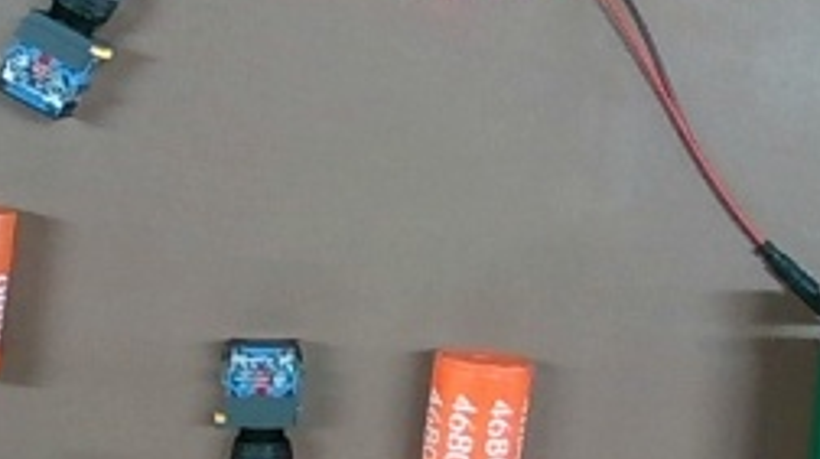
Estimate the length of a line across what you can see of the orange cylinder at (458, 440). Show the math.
Physical span ≈ 4.3 cm
Edge pixels: (425, 436), (519, 449)
Span in pixels = sqrt((519 - 425)^2 + (449 - 436)^2) = 95 px
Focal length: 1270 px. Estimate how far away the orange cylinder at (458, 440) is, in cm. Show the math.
Distance from the camera = focal length * physical span / span in pixels = 1270 * 4.3 / 95 = 57.5 cm
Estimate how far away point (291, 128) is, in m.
0.60
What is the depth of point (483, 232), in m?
0.60
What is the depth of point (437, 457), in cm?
57.7
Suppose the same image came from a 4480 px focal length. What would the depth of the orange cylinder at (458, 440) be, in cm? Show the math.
Distance from the camera = focal length * physical span / span in pixels = 4480 * 4.3 / 95 = 202.8 cm
